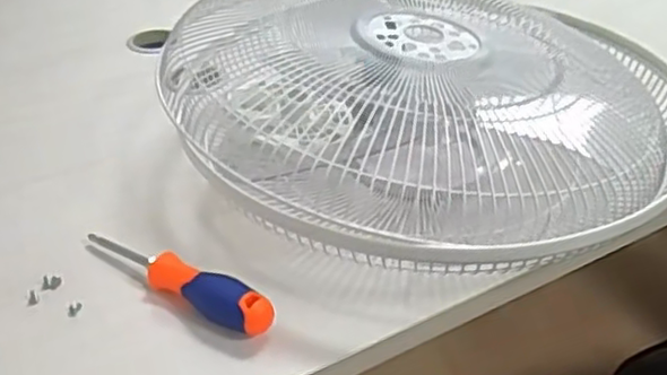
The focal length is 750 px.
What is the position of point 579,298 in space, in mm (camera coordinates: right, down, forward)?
(604, 277, 1859)

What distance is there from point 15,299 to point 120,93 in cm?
34.6

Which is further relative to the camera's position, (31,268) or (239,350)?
(31,268)

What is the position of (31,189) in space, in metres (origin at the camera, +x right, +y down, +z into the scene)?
(-0.281, 0.002, 0.683)

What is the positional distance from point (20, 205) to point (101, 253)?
11.6 cm

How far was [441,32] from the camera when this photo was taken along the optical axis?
0.667 metres

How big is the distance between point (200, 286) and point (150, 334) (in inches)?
1.96

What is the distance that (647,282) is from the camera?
1865 millimetres

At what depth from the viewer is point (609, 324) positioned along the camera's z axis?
1713mm

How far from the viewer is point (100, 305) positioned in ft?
1.811

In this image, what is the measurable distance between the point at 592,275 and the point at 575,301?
0.381 ft

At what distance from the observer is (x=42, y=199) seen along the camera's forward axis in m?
0.666

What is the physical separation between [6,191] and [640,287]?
159.5 centimetres

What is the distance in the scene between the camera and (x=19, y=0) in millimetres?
1154

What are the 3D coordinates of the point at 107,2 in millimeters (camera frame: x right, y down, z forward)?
(-344, -280, 1141)

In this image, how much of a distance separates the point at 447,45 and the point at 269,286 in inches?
10.06

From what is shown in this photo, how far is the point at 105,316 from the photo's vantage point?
54.3 centimetres

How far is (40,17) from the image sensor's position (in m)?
1.105

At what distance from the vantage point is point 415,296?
56.7cm

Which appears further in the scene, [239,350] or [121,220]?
[121,220]
